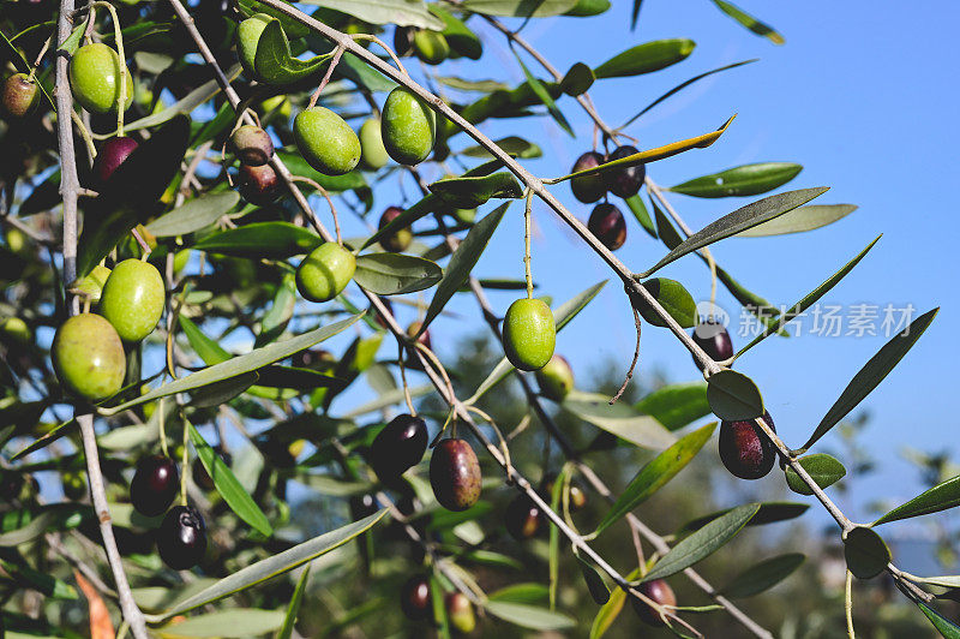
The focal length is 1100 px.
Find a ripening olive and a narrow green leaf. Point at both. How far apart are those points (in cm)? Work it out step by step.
Ripening olive: pixel (89, 357), depth ≈ 24.9 cm
Narrow green leaf: pixel (241, 363), depth ≈ 26.7 cm
Gap in the image plane ≈ 3.1 cm
Depth gap = 26.7 - 24.9 = 1.8 cm
Total distance = sqrt(gap in the image plane^2 + depth gap^2) = sqrt(3.1^2 + 1.8^2) = 3.6 cm
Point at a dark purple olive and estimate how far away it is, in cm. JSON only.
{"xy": [455, 475], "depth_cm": 32.4}
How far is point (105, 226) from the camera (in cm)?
26.3
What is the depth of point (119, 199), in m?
0.264
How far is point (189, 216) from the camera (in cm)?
33.5
